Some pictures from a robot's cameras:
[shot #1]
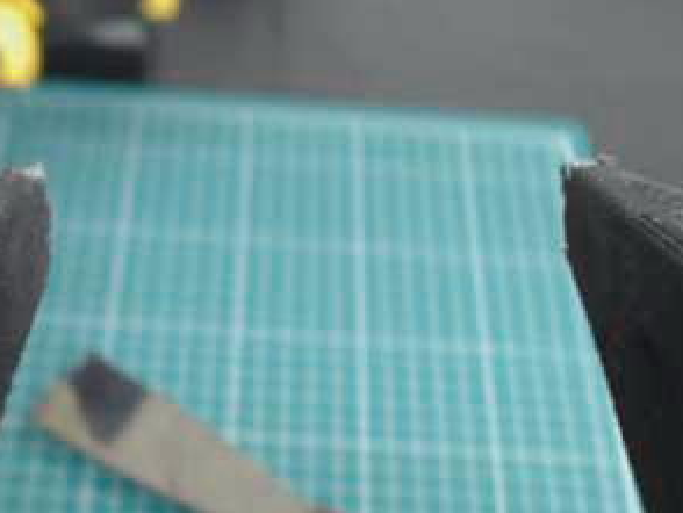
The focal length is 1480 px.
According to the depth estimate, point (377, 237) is 58.6 cm from the camera.
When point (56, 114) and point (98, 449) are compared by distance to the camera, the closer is point (98, 449).
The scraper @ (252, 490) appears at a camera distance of 49.8 cm.
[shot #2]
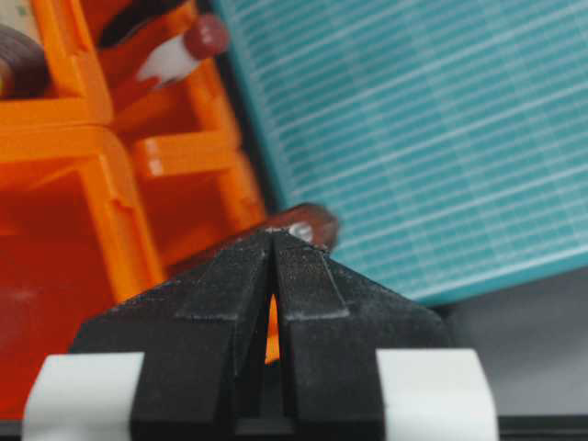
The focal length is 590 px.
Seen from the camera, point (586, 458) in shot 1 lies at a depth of 52.7 cm.
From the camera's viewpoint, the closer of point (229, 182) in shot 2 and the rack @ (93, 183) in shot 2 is the rack @ (93, 183) in shot 2.
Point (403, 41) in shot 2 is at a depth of 42.9 cm.
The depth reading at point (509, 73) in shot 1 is 66.2 cm.
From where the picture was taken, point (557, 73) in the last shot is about 39.0 cm away.
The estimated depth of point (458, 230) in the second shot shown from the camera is 42.4 cm.
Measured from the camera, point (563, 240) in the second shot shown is 39.5 cm away.
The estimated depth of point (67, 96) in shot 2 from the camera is 22.1 cm.
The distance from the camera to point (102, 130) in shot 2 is 21.9 cm.
